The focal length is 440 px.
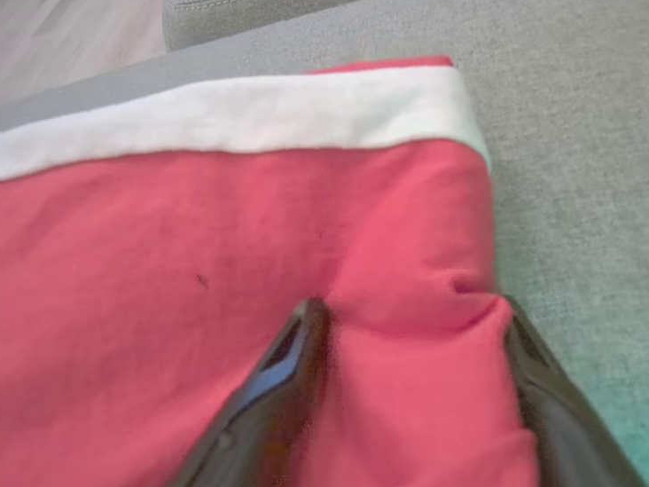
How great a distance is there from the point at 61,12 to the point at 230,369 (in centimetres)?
183.4

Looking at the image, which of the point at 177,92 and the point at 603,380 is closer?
the point at 603,380

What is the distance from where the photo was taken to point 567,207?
4.03 inches

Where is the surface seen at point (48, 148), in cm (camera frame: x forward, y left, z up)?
(12.7, 7.1, 2.4)

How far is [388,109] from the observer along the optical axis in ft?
0.34

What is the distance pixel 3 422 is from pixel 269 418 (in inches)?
2.39

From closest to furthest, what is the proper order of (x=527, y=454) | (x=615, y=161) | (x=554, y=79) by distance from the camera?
(x=527, y=454) → (x=615, y=161) → (x=554, y=79)

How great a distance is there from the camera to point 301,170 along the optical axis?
0.11 metres

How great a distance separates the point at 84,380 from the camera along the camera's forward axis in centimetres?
9.5

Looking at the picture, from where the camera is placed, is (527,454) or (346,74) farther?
(346,74)

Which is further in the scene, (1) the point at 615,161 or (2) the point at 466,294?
(1) the point at 615,161

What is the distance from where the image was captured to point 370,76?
0.362 ft

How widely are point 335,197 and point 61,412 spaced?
0.233 ft

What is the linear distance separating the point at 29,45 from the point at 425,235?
5.796 ft

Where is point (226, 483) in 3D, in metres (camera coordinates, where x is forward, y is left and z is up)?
(0.066, 0.015, -0.036)

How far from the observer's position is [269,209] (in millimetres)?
105

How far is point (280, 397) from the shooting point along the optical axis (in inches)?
3.13

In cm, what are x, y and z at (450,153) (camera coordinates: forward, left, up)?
(9.6, -2.8, 2.0)

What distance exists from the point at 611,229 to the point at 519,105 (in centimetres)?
5.3

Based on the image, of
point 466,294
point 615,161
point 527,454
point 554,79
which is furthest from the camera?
point 554,79

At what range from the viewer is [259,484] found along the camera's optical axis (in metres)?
0.07

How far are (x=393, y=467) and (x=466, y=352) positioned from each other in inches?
0.96

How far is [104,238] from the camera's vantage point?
0.360ft
